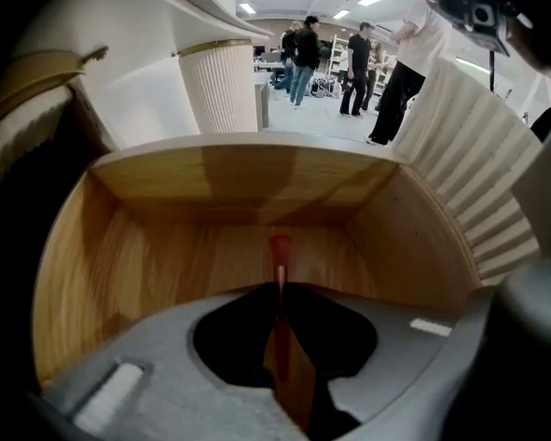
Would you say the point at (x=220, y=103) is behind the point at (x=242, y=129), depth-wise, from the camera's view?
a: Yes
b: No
b: No
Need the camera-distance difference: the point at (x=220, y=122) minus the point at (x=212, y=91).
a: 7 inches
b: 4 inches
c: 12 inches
b: 4 inches
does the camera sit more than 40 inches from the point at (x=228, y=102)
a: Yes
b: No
b: No
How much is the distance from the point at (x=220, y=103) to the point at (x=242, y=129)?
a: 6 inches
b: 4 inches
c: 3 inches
a: 6 inches
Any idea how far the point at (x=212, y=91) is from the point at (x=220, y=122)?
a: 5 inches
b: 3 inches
a: 5 inches
